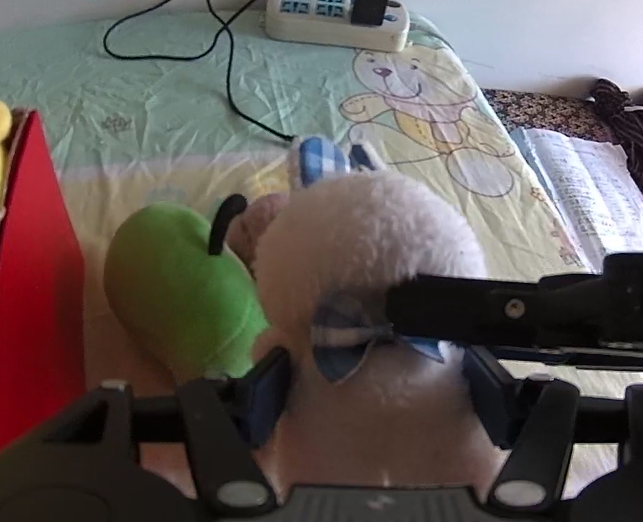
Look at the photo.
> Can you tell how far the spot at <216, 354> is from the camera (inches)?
The spot at <216, 354> sits about 7.7 inches away.
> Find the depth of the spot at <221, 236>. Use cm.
It's roughly 23.0 centimeters from the lens.
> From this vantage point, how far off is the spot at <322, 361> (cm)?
Estimated at 12.1 centimeters.
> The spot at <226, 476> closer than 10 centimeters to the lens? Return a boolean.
True
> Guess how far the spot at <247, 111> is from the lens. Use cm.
Close to 40.5 centimeters.
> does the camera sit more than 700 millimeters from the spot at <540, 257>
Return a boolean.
False
